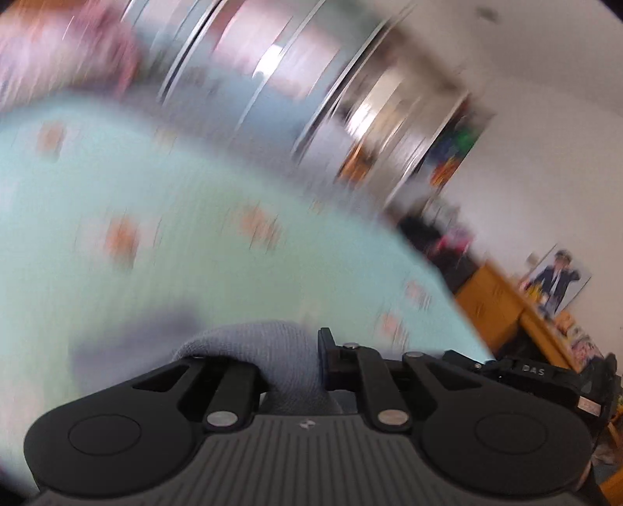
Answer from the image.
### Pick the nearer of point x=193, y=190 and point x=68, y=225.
point x=68, y=225

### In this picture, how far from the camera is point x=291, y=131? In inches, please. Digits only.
90.8

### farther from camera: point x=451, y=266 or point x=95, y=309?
point x=451, y=266

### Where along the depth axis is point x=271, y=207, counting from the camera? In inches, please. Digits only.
34.3

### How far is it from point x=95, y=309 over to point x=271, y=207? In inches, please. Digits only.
26.0

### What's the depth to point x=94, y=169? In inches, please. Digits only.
17.6

